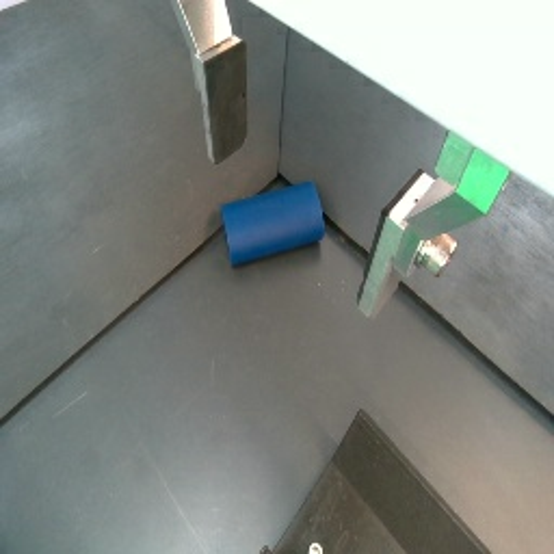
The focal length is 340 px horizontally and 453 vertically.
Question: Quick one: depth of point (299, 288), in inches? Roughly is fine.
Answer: It's roughly 14 in from the lens.

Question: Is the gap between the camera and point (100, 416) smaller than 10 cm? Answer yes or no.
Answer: No

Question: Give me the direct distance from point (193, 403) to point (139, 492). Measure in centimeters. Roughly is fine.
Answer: Just about 6 cm.

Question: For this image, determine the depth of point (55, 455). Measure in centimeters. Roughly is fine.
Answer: Looks like 27 cm.

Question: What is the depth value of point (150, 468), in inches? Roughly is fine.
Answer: 11 in from the camera.

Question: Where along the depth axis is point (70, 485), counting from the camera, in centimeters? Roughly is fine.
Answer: 26 cm, roughly.

